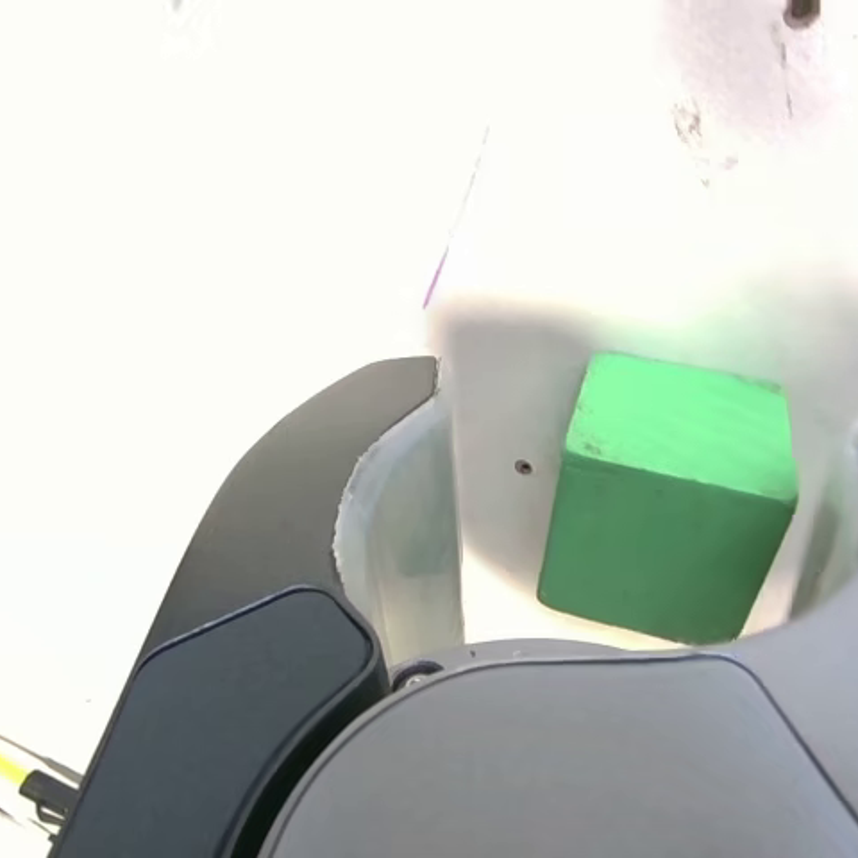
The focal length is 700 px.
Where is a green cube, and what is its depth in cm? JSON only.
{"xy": [667, 499], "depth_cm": 12.4}
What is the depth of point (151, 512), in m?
0.236
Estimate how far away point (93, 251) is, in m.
0.183
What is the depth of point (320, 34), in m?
0.136
